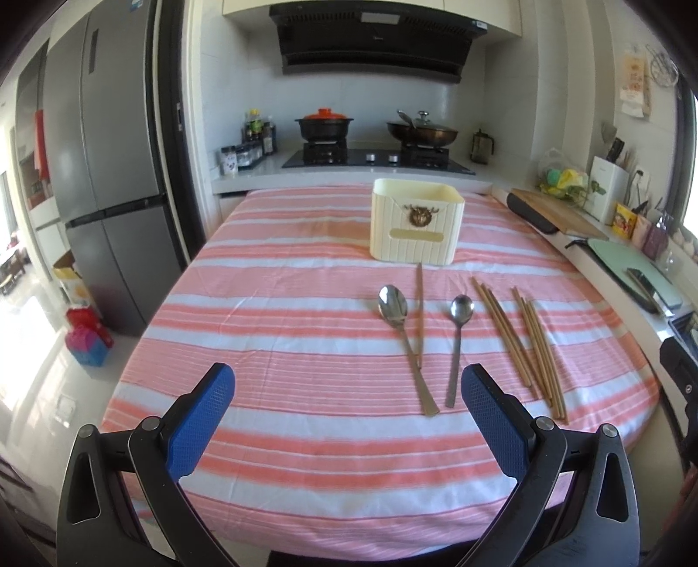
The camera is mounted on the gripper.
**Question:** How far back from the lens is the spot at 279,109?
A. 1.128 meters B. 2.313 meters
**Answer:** A

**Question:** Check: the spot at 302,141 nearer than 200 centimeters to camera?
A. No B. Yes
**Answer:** B

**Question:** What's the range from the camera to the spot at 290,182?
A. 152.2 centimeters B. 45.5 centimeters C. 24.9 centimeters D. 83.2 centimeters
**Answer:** D

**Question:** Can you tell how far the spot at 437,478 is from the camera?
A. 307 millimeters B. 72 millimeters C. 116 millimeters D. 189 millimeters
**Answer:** D

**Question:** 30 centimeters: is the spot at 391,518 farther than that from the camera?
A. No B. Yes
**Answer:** A

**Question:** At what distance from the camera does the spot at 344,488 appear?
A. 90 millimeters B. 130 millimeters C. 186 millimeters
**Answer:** C

